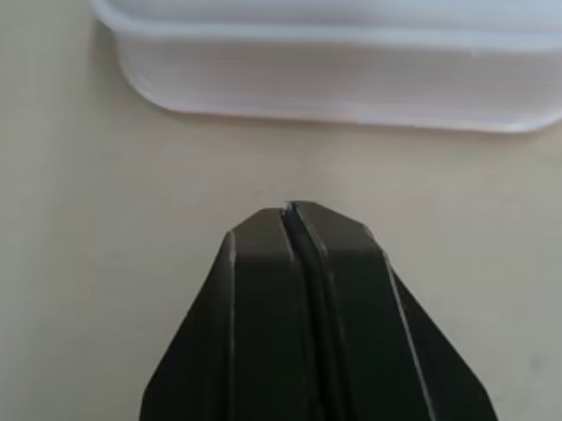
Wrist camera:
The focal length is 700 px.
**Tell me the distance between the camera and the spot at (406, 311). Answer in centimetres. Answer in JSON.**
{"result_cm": 7.0}

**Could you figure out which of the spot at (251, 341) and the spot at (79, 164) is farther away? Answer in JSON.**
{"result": "spot at (79, 164)"}

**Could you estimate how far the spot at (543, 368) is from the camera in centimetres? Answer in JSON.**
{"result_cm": 9.8}

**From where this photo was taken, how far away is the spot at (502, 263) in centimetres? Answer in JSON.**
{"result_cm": 10.4}

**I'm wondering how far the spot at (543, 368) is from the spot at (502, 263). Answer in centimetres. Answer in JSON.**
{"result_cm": 1.5}

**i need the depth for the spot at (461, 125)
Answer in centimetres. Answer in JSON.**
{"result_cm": 11.2}

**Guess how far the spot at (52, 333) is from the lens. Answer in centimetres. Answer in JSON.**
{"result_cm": 10.5}

